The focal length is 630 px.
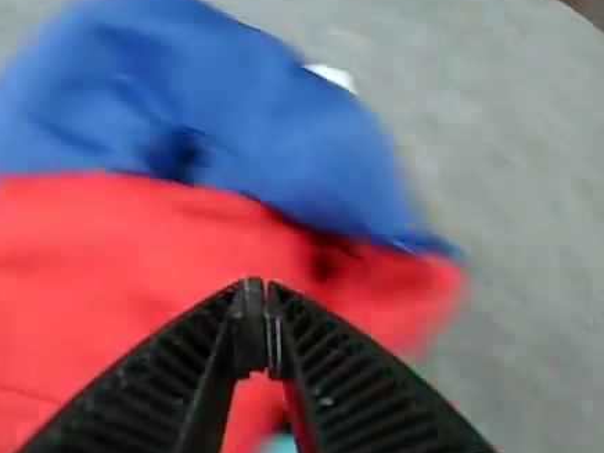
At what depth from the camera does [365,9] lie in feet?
1.085

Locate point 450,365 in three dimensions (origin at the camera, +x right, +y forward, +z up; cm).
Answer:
(7.1, 30.7, -6.6)

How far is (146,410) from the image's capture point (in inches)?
3.63

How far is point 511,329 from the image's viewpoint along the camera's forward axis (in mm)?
314

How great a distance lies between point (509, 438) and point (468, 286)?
0.237 feet

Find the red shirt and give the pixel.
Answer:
(71, 286)

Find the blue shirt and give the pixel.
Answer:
(196, 133)

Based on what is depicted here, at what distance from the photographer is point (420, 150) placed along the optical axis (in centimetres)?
32.1

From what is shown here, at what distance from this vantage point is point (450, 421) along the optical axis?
9.2 centimetres

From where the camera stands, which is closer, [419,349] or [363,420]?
[363,420]

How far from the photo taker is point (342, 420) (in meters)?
0.093

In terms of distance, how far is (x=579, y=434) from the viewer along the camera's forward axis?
311 millimetres

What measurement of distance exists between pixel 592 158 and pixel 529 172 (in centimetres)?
3.5

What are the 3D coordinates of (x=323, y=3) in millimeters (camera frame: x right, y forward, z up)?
(11, 330, 118)

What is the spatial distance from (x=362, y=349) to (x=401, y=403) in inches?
0.55

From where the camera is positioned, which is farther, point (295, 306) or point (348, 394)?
point (295, 306)

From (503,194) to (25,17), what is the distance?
0.257 meters

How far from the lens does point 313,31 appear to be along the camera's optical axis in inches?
12.85

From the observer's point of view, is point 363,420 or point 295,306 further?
point 295,306
